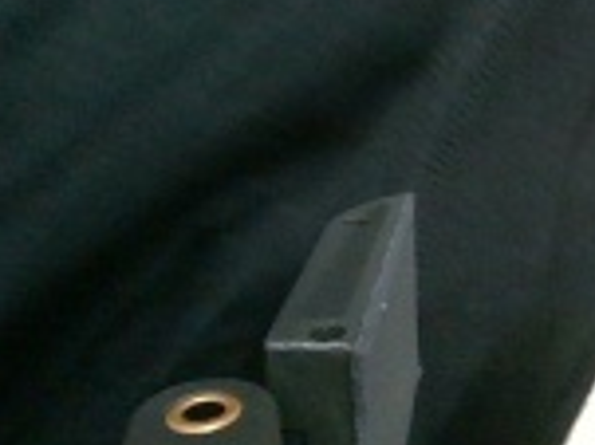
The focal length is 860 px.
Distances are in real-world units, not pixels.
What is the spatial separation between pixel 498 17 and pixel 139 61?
64 mm

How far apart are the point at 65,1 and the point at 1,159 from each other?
0.140 ft

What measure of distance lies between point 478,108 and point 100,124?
0.200ft

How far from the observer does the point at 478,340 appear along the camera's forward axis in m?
0.116

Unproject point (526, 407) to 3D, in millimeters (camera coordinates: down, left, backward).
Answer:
(27, -33, -120)

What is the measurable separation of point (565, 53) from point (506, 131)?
0.024 meters

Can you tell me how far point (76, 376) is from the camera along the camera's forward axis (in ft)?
0.338

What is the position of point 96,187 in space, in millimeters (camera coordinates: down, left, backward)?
(-4, 23, -109)

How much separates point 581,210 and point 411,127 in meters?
0.033

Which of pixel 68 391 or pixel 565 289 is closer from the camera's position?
pixel 68 391

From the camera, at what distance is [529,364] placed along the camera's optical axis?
4.85 inches

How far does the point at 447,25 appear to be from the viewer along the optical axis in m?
0.154

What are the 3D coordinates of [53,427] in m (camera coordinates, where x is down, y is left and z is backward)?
(0.022, 0.025, -0.101)

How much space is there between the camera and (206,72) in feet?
0.412

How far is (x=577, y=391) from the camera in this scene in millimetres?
129

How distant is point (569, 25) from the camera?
0.519ft

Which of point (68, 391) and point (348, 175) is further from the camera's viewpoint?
point (348, 175)

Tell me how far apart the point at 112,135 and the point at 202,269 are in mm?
21

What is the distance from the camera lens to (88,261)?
10.7 centimetres

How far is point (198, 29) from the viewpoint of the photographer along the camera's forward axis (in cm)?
14.4
